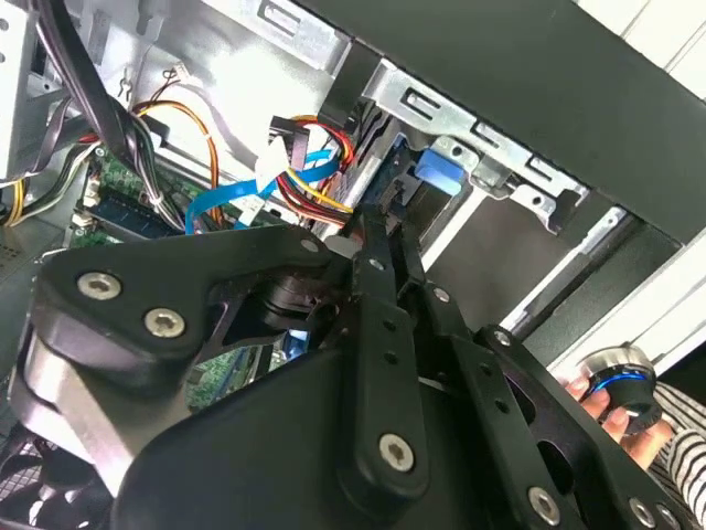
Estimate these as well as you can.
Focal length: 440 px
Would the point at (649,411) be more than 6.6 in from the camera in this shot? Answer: yes
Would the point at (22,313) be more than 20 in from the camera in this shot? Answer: no
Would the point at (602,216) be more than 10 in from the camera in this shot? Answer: no
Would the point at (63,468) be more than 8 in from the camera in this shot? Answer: yes
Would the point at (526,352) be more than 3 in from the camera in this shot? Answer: yes
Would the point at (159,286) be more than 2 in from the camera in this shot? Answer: yes
